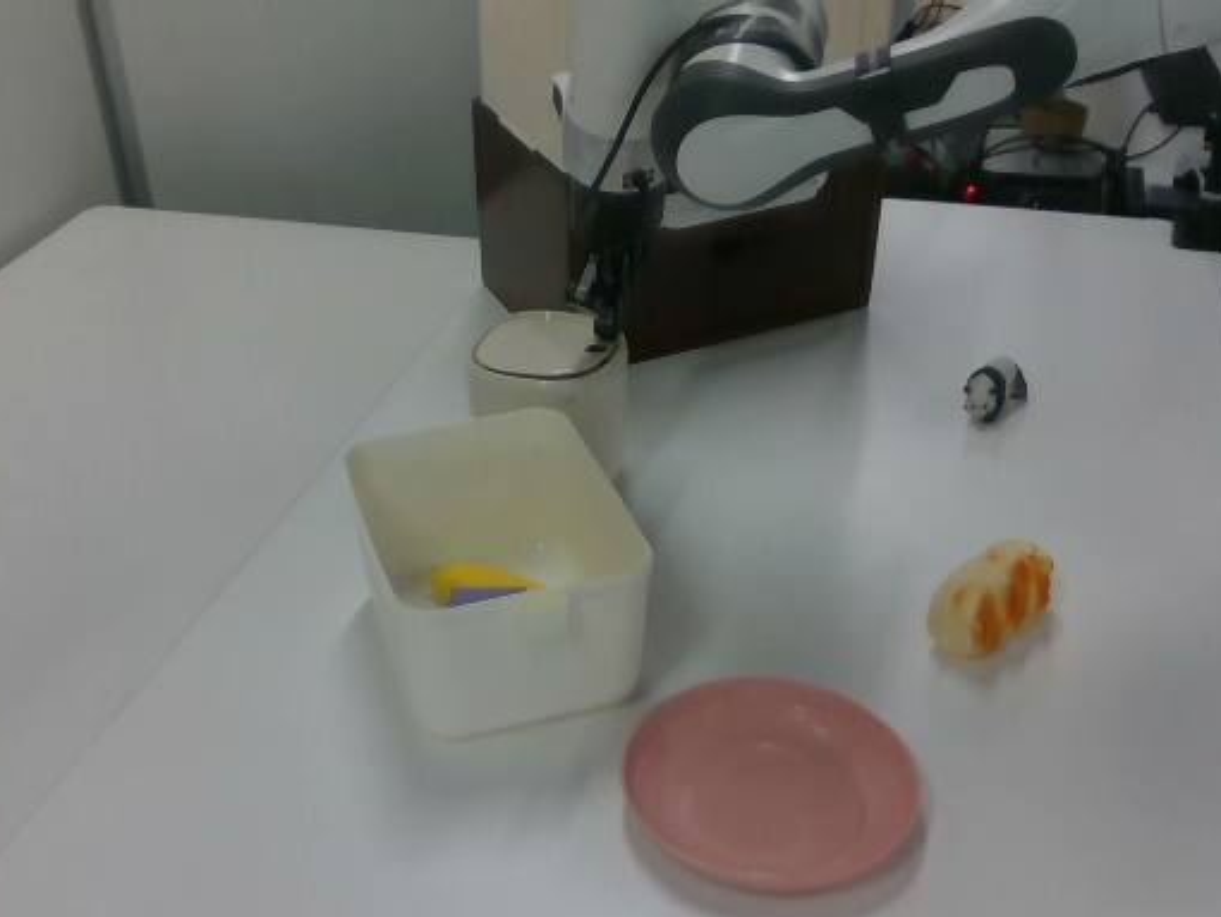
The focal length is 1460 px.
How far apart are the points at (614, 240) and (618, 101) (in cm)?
13.0
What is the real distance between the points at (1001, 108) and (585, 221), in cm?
33.4
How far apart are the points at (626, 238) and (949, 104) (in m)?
0.29
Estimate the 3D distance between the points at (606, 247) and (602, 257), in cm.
1.1
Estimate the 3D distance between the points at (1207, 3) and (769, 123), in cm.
25.7
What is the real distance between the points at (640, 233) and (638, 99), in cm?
12.8
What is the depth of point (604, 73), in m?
1.01
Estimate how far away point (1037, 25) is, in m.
0.87
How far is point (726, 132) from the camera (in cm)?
93.2
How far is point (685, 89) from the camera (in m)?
0.94
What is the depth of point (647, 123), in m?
1.05
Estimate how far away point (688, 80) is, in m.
0.95
